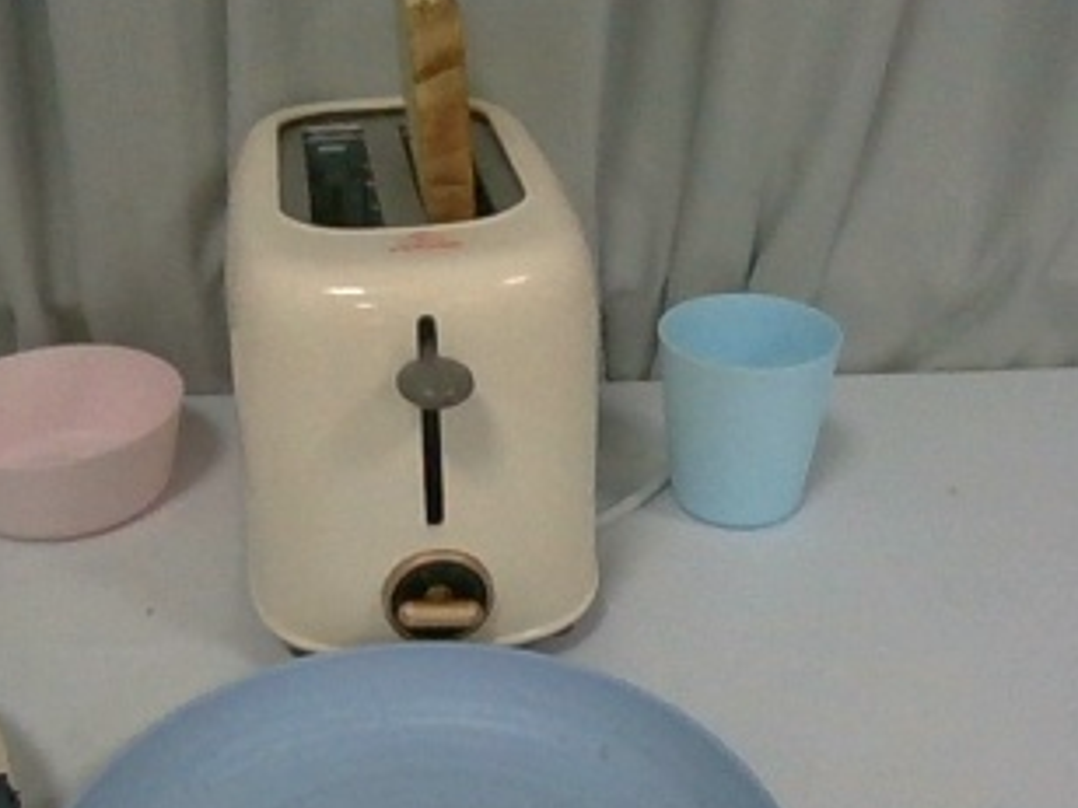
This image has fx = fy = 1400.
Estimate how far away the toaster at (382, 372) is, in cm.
48.6
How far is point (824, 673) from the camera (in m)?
0.521
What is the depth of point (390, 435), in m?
0.466
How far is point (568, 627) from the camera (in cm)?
52.7
